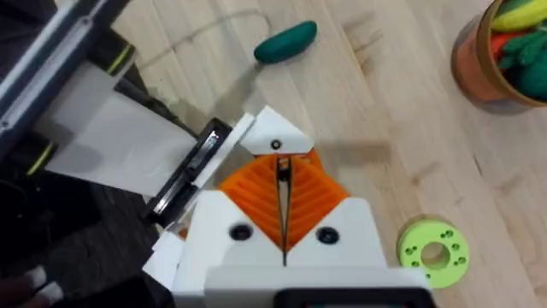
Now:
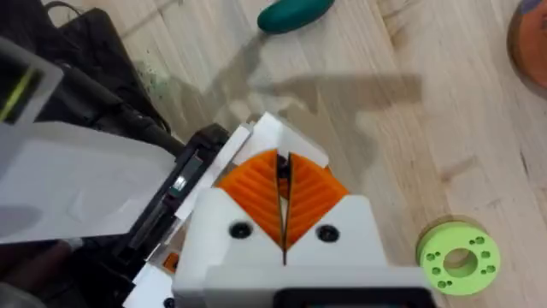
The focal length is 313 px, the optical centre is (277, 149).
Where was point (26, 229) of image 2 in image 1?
moved
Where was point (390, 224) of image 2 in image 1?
hidden
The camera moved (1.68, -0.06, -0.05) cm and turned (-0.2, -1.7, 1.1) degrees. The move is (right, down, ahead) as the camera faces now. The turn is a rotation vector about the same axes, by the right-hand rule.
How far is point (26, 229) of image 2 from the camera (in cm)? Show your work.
In image 1: it moved, so can't triangulate
Depth by eye: about 13.6 cm
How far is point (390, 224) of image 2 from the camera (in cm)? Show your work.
In image 1: hidden, so can't triangulate
Depth by eye: about 39.5 cm
